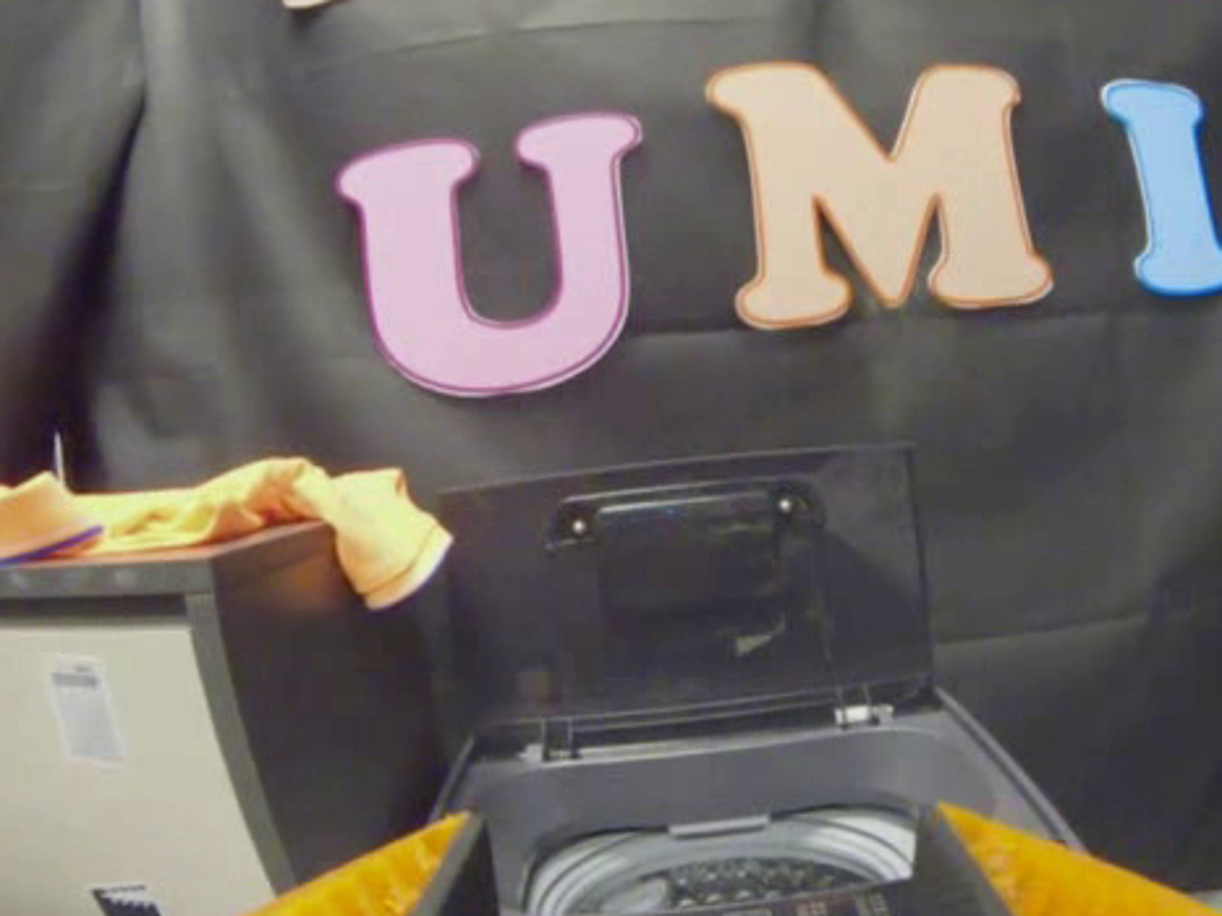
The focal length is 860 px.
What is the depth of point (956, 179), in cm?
79.1
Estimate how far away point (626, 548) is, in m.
0.59
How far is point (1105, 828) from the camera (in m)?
0.90
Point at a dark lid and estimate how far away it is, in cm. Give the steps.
Pixel: (671, 590)
Endpoints: (442, 610), (921, 567)
Apparent size = √((921 − 442)² + (610 − 567)²) = 481 px
Physical size ≈ 34.8 cm
Depth = focal length × physical size / apparent size = 860 × 34.8 / 481 = 62.2 cm
